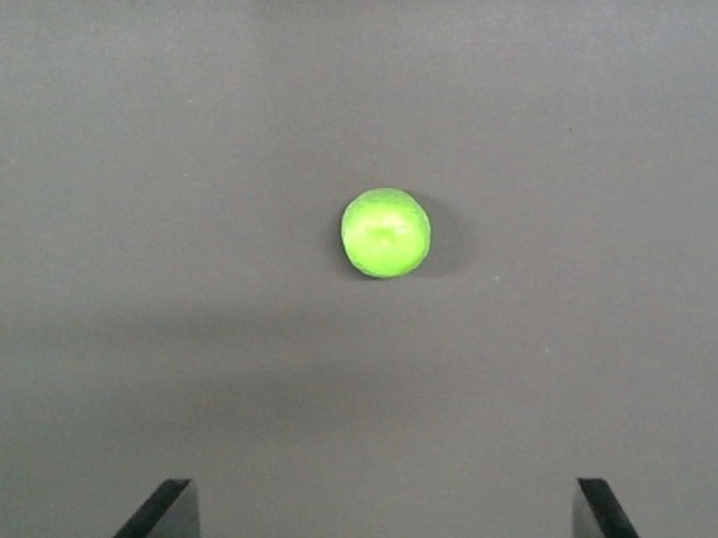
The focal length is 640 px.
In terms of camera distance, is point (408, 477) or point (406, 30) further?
point (408, 477)

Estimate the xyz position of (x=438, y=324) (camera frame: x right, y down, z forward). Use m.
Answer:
(0.075, 0.052, 0.594)

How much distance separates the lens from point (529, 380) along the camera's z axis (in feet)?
1.97

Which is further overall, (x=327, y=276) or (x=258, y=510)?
(x=258, y=510)

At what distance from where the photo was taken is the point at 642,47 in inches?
20.72

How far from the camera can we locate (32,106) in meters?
0.58

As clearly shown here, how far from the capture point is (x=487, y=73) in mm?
542

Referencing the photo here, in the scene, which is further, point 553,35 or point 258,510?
point 258,510

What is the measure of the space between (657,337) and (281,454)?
0.38 metres

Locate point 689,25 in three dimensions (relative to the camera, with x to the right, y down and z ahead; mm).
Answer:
(280, -207, 520)

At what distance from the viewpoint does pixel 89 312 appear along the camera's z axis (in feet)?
2.03

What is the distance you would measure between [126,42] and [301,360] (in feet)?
1.05

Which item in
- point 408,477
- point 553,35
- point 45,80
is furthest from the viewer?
point 408,477

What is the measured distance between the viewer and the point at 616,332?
1.909 feet

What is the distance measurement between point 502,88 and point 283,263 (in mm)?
250

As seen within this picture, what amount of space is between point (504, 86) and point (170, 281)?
0.35 m

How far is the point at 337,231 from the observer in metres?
0.58

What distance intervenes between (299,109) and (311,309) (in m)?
0.18

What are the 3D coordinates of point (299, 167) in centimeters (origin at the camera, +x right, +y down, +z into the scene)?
(-5.2, -9.0, 57.4)

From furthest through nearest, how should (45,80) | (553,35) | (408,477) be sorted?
1. (408,477)
2. (45,80)
3. (553,35)

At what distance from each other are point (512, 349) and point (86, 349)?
1.327 ft

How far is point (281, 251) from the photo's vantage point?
592 millimetres

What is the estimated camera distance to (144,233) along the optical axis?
599mm
